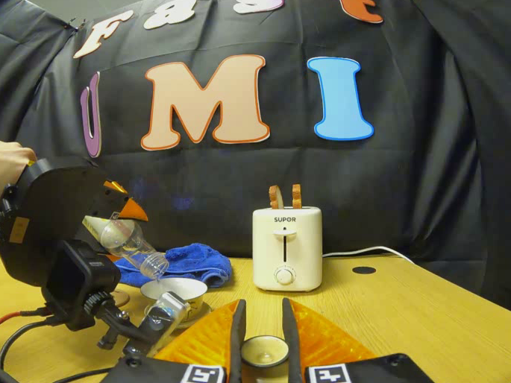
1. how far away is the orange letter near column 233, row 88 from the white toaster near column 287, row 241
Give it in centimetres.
That's roughly 51 cm.
